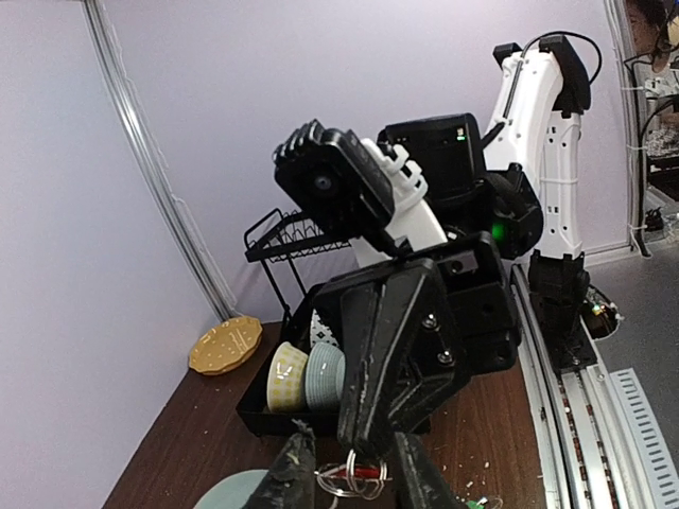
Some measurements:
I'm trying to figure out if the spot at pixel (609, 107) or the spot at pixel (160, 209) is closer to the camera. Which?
the spot at pixel (609, 107)

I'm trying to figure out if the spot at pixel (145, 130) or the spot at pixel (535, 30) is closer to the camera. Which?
the spot at pixel (535, 30)

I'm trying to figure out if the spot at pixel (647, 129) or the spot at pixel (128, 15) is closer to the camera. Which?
the spot at pixel (647, 129)

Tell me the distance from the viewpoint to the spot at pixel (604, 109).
about 0.505 m

